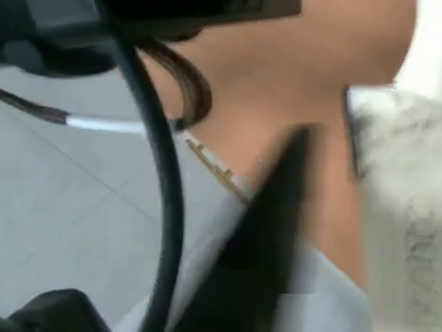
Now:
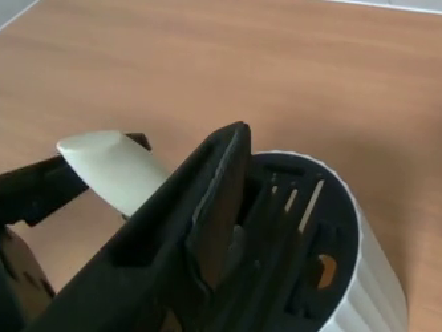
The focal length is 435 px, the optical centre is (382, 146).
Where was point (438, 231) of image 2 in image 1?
out of view
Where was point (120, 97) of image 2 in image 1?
out of view
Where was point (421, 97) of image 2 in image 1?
out of view
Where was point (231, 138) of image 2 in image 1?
on the gripper
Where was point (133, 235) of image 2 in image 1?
on the gripper
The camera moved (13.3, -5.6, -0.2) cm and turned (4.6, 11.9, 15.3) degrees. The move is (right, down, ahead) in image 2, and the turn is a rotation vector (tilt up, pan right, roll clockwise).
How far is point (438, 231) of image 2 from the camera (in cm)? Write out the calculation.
Match in image 1: out of view, so can't triangulate
Depth ≈ 45.5 cm
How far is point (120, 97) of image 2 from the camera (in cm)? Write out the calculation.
Match in image 1: out of view, so can't triangulate
Depth ≈ 69.4 cm
